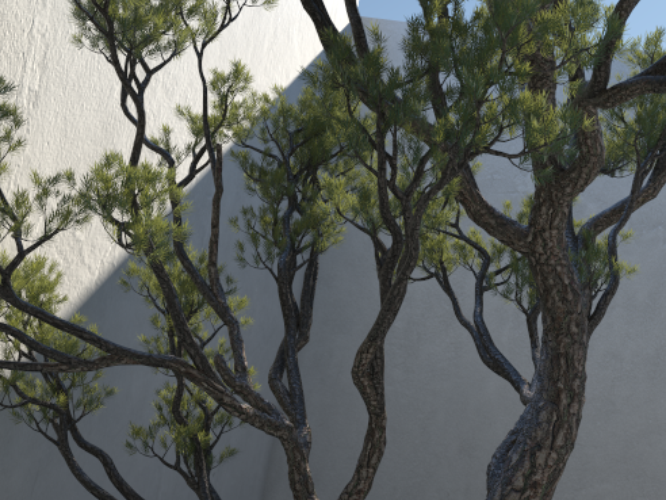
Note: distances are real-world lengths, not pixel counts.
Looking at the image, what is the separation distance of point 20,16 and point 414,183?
157 centimetres

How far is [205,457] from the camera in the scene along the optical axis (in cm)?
353

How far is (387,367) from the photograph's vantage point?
6.07 meters

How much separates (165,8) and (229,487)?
312 centimetres

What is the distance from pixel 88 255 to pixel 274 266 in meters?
1.74

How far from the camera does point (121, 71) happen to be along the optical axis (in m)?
2.81

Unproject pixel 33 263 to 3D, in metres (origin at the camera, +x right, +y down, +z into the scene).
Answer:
(-0.83, 0.04, 3.46)

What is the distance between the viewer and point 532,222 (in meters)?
3.01

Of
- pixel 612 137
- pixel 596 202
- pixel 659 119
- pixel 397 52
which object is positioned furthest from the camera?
pixel 397 52

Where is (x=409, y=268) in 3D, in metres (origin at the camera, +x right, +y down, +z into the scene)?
(0.16, 0.04, 2.55)

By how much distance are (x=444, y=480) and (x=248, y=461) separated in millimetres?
973

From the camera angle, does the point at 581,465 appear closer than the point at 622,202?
No

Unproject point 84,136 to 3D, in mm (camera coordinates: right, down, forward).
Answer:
(-804, -367, 4050)

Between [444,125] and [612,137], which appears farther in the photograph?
[612,137]

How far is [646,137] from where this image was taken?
3.18 metres

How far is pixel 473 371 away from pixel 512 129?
3.74 meters

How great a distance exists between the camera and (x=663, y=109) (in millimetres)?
3320

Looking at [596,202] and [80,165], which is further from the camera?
[596,202]

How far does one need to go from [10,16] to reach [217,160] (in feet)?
2.71

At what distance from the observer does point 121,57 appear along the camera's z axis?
165 inches

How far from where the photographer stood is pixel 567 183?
9.44ft

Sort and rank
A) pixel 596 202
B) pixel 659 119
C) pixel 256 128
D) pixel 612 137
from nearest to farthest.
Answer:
pixel 659 119 → pixel 612 137 → pixel 256 128 → pixel 596 202

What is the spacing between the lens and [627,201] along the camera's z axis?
129 inches
